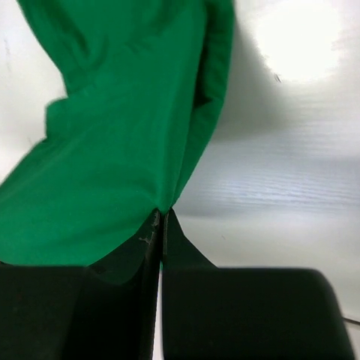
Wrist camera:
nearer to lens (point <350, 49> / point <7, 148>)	point <350, 49>
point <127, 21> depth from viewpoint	10.1 inches
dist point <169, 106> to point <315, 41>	4.6 inches
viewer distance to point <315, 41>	7.5 inches
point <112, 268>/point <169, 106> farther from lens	point <169, 106>
